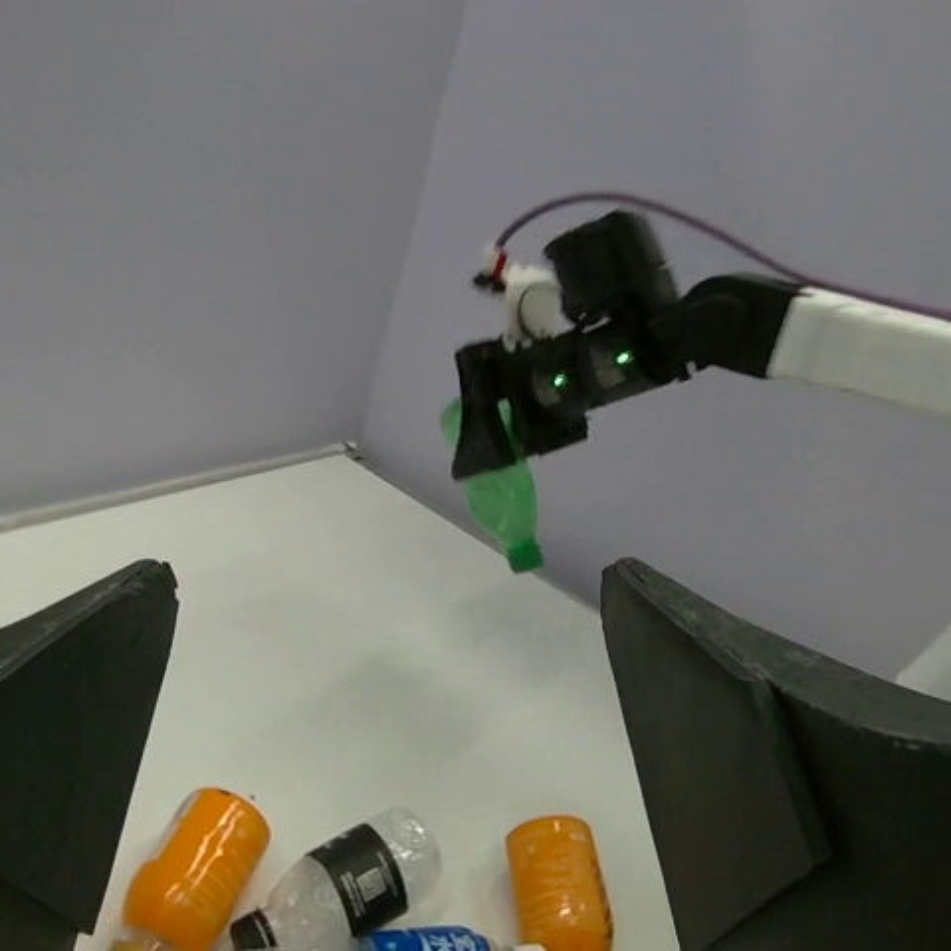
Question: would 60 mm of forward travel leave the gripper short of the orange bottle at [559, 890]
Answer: Nope

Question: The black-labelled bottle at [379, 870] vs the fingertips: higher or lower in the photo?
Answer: Lower

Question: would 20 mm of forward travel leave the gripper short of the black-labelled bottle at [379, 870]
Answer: Yep

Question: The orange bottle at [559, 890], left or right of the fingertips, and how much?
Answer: Right: 9.8 cm

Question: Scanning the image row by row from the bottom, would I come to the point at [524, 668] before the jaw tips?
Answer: Yep

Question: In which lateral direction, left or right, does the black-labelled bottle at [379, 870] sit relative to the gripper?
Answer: Left

